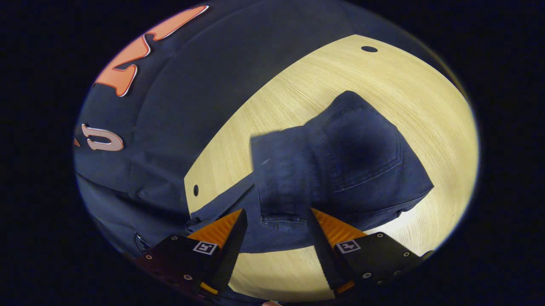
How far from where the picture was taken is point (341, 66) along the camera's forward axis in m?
0.233

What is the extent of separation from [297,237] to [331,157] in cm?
16.1

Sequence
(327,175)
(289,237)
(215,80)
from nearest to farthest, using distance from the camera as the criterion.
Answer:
(327,175) → (289,237) → (215,80)

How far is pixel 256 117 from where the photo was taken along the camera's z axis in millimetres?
348

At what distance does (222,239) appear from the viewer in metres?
0.080

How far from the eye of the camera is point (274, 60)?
0.985 feet

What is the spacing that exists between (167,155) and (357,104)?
65.3 cm

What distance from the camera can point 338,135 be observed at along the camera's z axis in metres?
0.167

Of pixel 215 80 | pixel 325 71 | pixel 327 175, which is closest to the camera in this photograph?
pixel 327 175

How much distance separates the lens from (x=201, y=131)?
43.0cm

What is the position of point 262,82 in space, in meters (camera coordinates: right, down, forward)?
(-0.033, -0.259, 0.360)

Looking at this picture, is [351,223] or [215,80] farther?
[215,80]

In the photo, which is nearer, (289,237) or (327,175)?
(327,175)

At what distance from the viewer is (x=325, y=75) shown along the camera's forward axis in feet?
0.835

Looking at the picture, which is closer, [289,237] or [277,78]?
[289,237]

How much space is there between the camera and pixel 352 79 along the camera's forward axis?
211mm

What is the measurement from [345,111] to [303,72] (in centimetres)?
23.3

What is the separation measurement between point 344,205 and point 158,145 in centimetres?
59.7

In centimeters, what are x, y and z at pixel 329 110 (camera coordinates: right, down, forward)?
(8.8, -8.2, 18.7)

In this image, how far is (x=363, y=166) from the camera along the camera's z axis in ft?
0.456

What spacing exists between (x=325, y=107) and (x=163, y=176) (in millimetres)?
794

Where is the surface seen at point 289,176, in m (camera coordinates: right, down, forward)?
(0.024, 0.034, 0.200)

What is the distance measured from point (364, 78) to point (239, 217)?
35.7 cm
